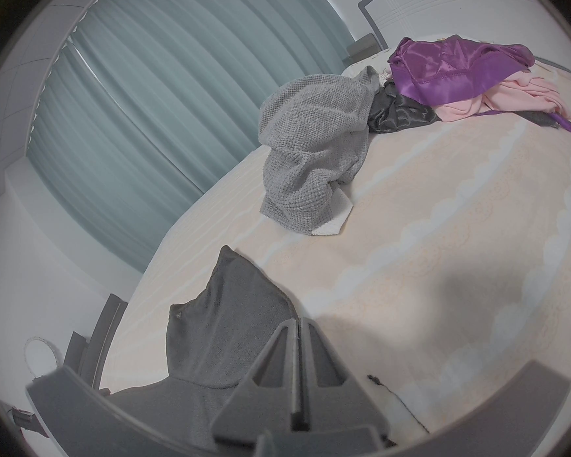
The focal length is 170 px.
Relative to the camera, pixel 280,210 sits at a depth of 17.4 centimetres.
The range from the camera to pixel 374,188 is 14.9 centimetres.
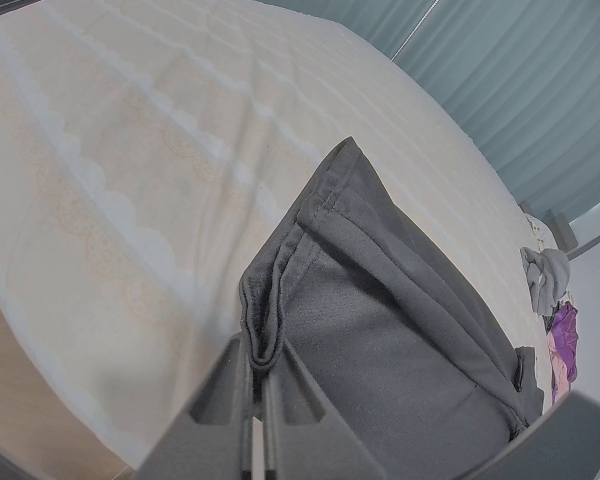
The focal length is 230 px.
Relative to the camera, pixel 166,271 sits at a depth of 9.5 centimetres.
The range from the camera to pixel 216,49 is 19.9 centimetres.
